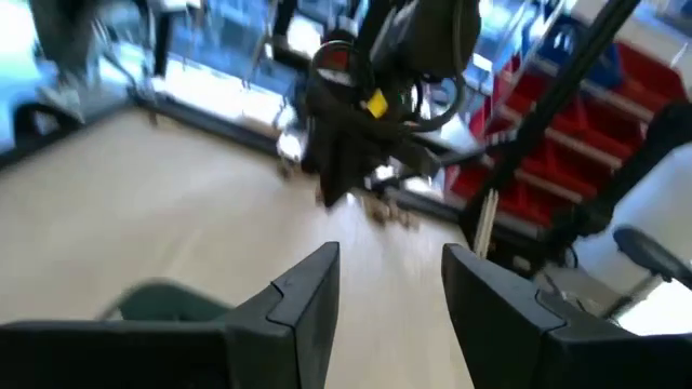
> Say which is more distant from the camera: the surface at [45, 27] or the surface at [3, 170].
the surface at [45, 27]
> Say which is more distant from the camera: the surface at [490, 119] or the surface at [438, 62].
the surface at [490, 119]
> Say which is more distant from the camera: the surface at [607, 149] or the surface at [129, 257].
the surface at [607, 149]
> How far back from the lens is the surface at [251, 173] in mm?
623 mm
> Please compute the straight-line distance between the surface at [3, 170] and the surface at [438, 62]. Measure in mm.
507 mm
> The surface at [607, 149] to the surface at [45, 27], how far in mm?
3630 mm
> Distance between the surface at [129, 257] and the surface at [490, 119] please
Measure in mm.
2299 mm
